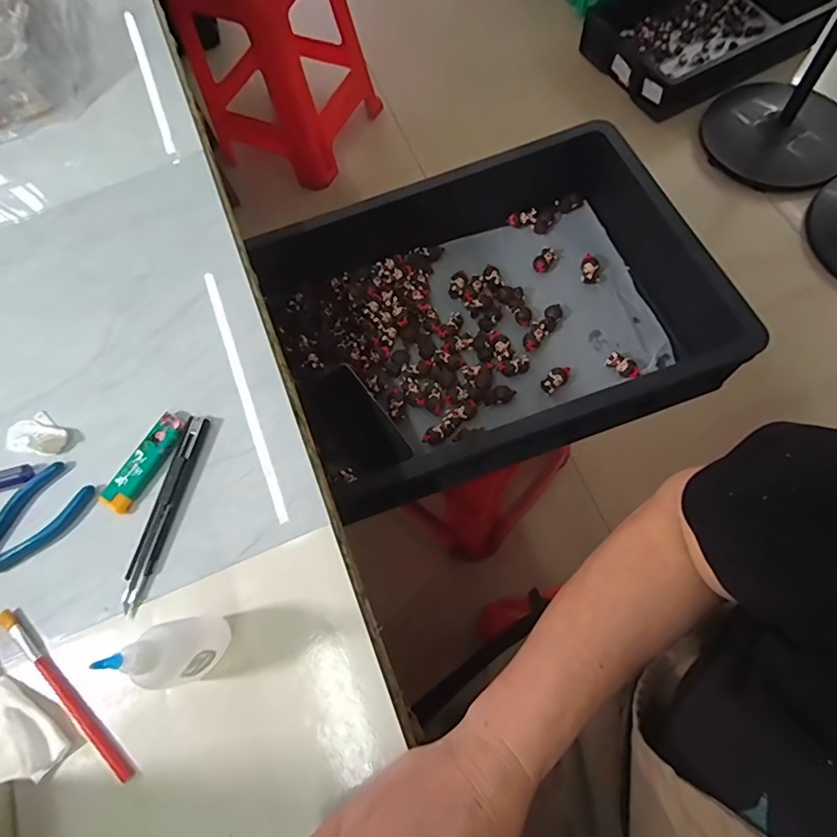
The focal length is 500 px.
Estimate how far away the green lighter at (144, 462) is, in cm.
37.4
